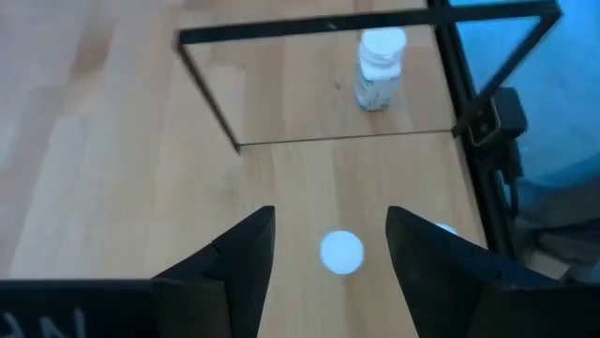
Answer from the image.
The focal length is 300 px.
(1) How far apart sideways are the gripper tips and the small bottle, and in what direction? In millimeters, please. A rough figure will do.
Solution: right: 60 millimetres
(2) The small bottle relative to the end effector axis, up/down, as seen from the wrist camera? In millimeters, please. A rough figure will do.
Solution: up: 69 millimetres
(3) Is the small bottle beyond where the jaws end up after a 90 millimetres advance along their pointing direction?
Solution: yes
